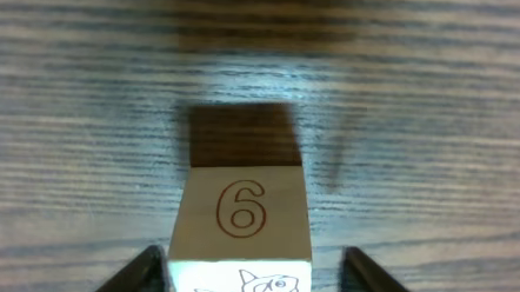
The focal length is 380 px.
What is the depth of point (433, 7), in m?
0.077
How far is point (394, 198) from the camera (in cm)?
10.8
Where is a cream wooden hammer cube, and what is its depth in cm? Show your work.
Location: (239, 256)
Opposite edges: (170, 248), (310, 248)
Apparent size = 310 - 170 = 140 px
True size ~ 3.0 cm
Distance from the camera = focal length * true size / apparent size = 380 * 3.0 / 140 = 8.1 cm
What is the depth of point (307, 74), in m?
0.086
